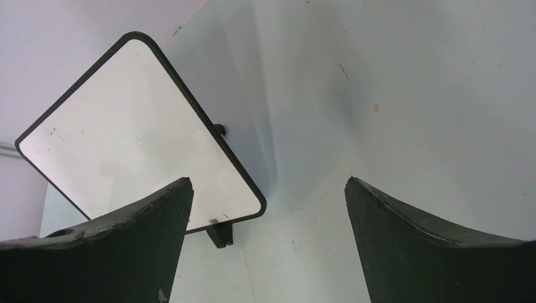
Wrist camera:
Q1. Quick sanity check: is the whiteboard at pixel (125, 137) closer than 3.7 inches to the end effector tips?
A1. Nope

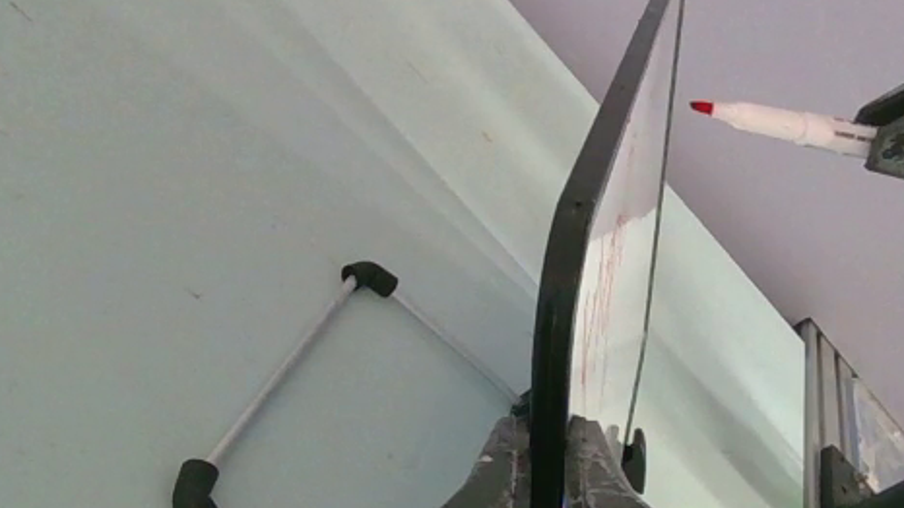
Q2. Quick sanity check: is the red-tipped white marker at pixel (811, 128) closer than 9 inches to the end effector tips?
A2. Yep

